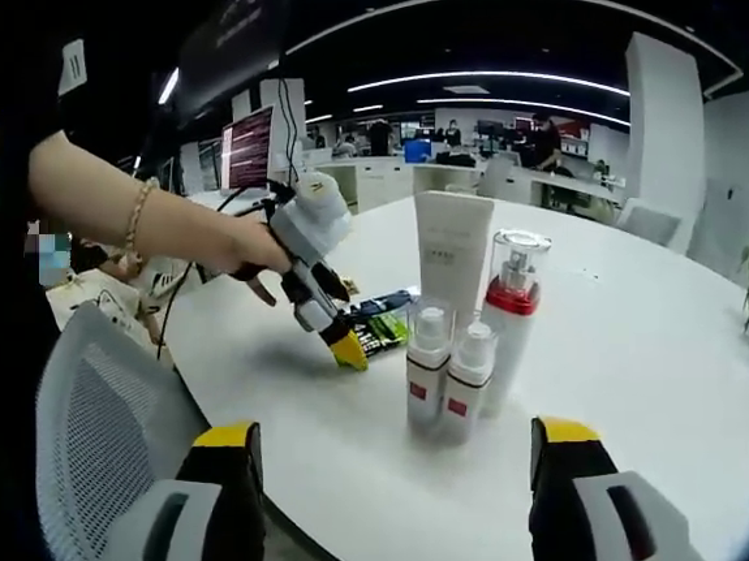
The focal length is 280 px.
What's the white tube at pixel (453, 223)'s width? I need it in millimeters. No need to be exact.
50

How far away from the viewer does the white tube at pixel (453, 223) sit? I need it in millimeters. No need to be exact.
189

